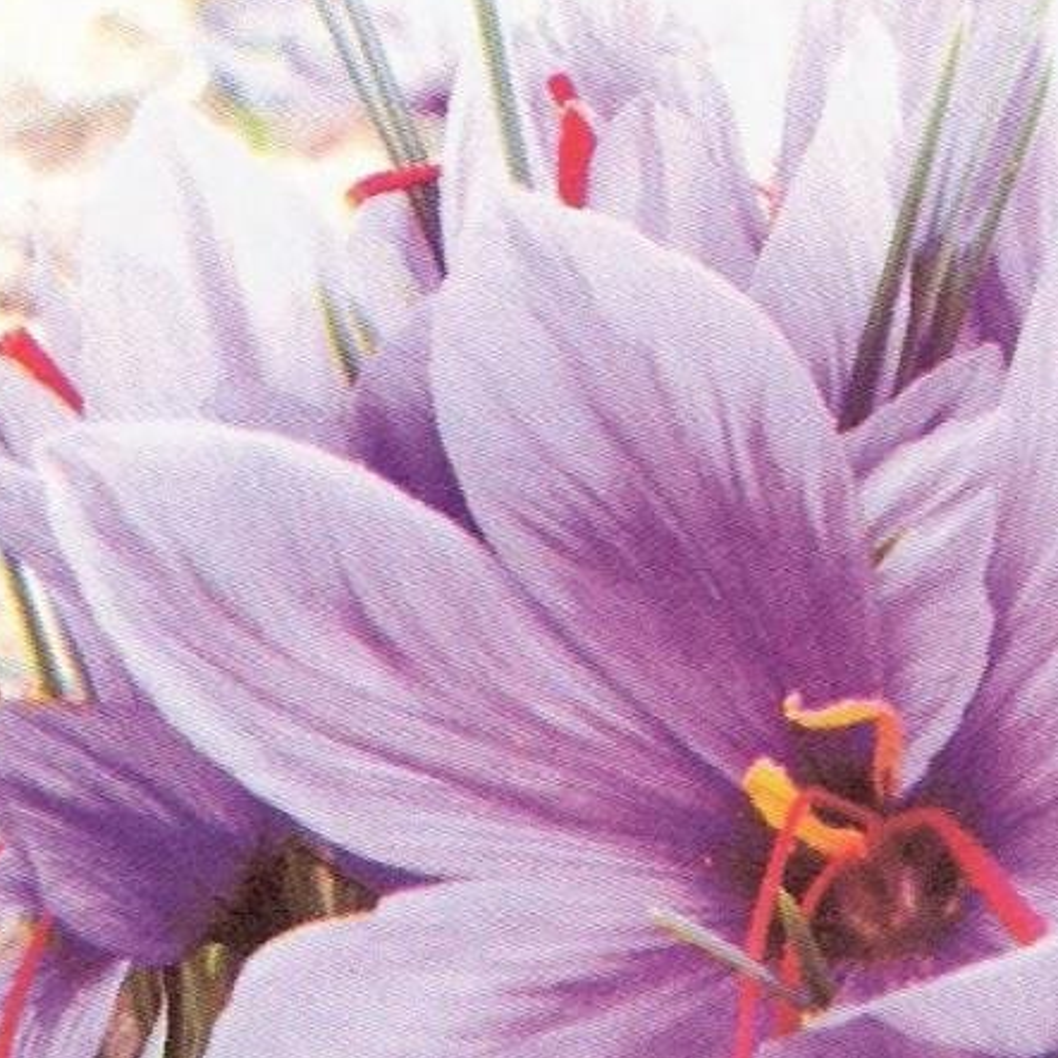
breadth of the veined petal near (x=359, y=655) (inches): 0.6
